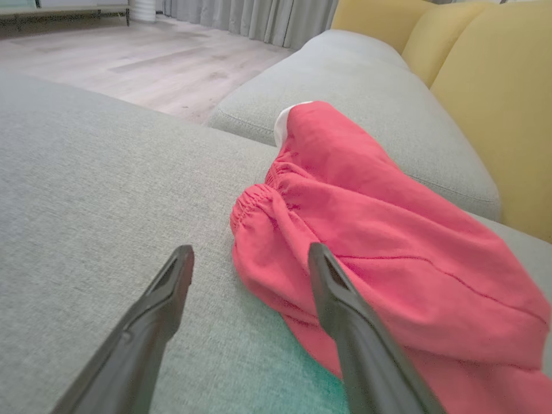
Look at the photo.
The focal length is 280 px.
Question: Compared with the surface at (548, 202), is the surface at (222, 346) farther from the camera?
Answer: no

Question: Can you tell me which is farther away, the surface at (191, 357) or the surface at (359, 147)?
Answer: the surface at (359, 147)

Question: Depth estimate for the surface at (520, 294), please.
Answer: about 12.7 centimetres

